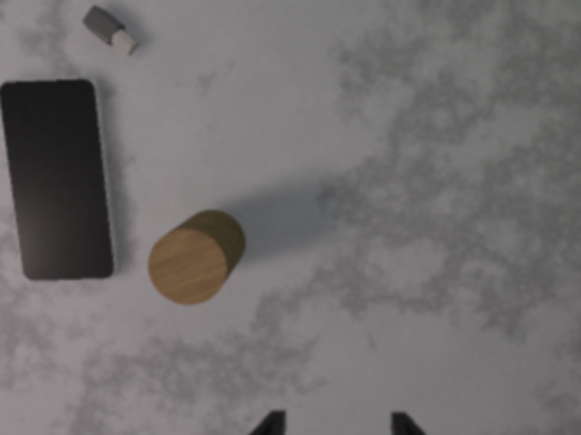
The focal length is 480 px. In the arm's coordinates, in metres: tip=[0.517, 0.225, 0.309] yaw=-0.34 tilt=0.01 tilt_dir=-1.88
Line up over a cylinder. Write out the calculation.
Cylinder: pixel (196, 257)
Where the gripper would land: (340, 208)
Offset right in the picture: about -0.093 m
Offset up in the picture: about -0.020 m
Picture right, in the arm's axes = (cos(yaw), sin(yaw)) = (cos(-0.34), sin(-0.34)) = (0.943, -0.333)
Picture up, in the arm's axes = (-sin(yaw), cos(yaw)) = (0.333, 0.943)
Move = offset right * picture right + offset up * picture up = -0.093 * (0.943, -0.333) + (-0.020) * (0.333, 0.943) = (-0.094, 0.012) m
Target = tip + move = (0.517, 0.225) + (-0.094, 0.012) = (0.423, 0.237) m
Distance to move = sqrt((-0.094)^2 + 0.012^2) = 0.095 m
Lined up before moving (within 0.02 m)? 0.095 >= 0.02, so no
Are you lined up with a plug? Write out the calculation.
Plug: pixel (109, 30)
Where the gripper would land: (340, 208)
Offset right in the picture: about -0.166 m
Offset up in the picture: about 0.130 m
Picture right, in the arm's axes = (cos(yaw), sin(yaw)) = (cos(-0.34), sin(-0.34)) = (0.943, -0.333)
Picture up, in the arm's axes = (-sin(yaw), cos(yaw)) = (0.333, 0.943)
Move = offset right * picture right + offset up * picture up = -0.166 * (0.943, -0.333) + 0.130 * (0.333, 0.943) = (-0.113, 0.178) m
Target = tip + move = (0.517, 0.225) + (-0.113, 0.178) = (0.404, 0.403) m
Distance to move = sqrt((-0.113)^2 + 0.178^2) = 0.211 m
Lined up (within 0.02 m)? 0.211 >= 0.02, so no
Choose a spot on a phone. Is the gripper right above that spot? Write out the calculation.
Phone: pixel (61, 177)
Where the gripper would land: (340, 208)
Offset right in the picture: about -0.210 m
Offset up in the picture: about 0.023 m
Picture right, in the arm's axes = (cos(yaw), sin(yaw)) = (cos(-0.34), sin(-0.34)) = (0.943, -0.333)
Picture up, in the arm's axes = (-sin(yaw), cos(yaw)) = (0.333, 0.943)
Move = offset right * picture right + offset up * picture up = -0.210 * (0.943, -0.333) + 0.023 * (0.333, 0.943) = (-0.190, 0.092) m
Target = tip + move = (0.517, 0.225) + (-0.190, 0.092) = (0.327, 0.317) m
Distance to move = sqrt((-0.190)^2 + 0.092^2) = 0.211 m
Lined up (within 0.02 m)? 0.211 >= 0.02, so no
